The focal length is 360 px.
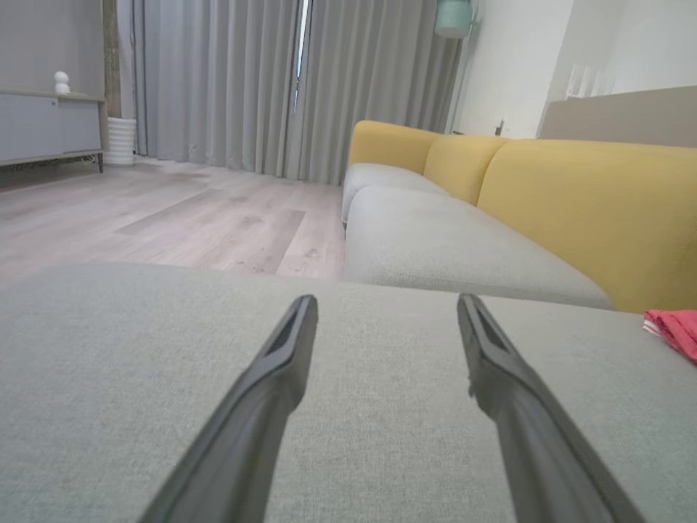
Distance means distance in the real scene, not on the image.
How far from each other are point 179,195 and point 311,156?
1.534m

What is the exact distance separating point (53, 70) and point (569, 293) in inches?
127.31

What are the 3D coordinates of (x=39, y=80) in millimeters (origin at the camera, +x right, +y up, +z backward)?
(-1929, 1134, -2355)

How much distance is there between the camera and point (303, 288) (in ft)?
1.494

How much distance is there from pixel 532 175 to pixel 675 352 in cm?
95.6

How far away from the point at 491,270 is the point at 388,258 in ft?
0.697

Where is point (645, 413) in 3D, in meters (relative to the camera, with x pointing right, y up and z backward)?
(0.262, -0.134, -0.276)

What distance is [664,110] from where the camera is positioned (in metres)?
1.013

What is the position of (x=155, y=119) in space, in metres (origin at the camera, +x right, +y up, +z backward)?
(-1.780, 1.312, -3.481)

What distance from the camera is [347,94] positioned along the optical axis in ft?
11.159

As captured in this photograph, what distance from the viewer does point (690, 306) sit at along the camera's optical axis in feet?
2.123

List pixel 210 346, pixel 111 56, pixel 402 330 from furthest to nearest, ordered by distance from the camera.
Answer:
pixel 111 56 > pixel 402 330 > pixel 210 346

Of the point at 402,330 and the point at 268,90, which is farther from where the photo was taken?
the point at 268,90

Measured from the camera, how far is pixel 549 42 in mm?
1741

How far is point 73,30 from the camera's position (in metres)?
2.578

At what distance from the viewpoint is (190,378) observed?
26.9cm

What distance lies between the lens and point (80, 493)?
0.597ft

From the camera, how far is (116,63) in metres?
2.760

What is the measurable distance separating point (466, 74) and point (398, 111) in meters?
0.698

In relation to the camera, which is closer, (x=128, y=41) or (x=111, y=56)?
(x=111, y=56)

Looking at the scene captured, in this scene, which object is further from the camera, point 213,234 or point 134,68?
point 134,68

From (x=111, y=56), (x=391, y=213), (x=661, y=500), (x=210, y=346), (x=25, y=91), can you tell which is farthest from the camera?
(x=111, y=56)

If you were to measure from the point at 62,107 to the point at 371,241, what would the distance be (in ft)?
7.523
